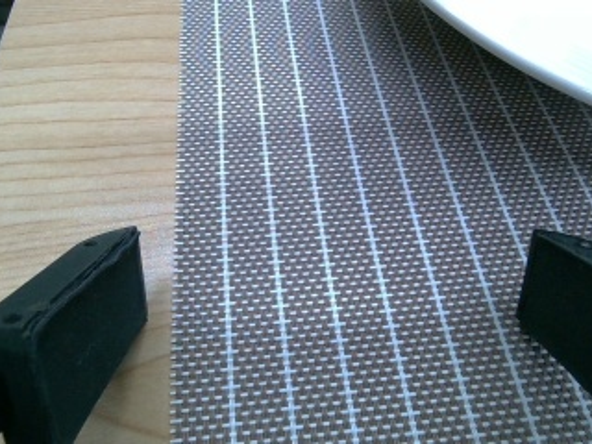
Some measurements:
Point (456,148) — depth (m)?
0.120
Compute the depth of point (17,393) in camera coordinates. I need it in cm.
5.6
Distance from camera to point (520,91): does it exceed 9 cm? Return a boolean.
True
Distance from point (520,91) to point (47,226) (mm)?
150
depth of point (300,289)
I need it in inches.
4.0
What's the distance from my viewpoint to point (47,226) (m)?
0.109
